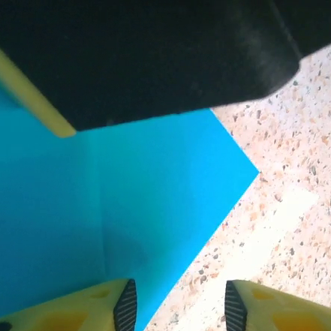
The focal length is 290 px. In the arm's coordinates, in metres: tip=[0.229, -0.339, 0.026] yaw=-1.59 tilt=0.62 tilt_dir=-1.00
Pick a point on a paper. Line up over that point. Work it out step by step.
Paper: pixel (126, 202)
Where the gripper would land: (159, 267)
Gap right in the picture ≈ -0.012 m
Gap up in the picture ≈ 0.025 m
Picture right, in the arm's axes = (cos(yaw), sin(yaw)) = (cos(-1.59), sin(-1.59)) = (-0.019, -1.000)
Picture up, in the arm's axes = (-sin(yaw), cos(yaw)) = (1.000, -0.019)
Move = gap right · picture right + gap up · picture up = -0.012 · (-0.019, -1.000) + 0.025 · (1.000, -0.019) = (0.025, 0.012) m
Target = tip + move = (0.229, -0.339) + (0.025, 0.012) = (0.254, -0.327) m
Distance to move = √(0.025² + 0.012²) = 0.028 m
Lined up already (within 0.02 m)? 0.028 ≥ 0.02, so no
